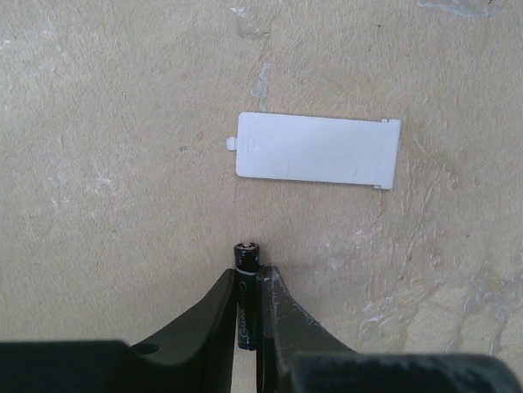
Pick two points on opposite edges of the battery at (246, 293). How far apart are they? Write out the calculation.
True size ~ 4.4 cm
Endpoints: (246, 242), (246, 349)
Apparent size = 349 - 242 = 107 px
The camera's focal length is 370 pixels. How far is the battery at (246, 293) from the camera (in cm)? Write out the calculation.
Distance = focal length * true size / apparent size = 370 * 4.4 / 107 = 15.2 cm
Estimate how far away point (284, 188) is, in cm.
14.5
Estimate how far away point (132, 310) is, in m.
0.15
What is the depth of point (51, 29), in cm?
12.8
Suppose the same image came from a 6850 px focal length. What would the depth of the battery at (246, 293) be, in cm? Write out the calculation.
Distance = focal length * true size / apparent size = 6850 * 4.4 / 107 = 281.7 cm
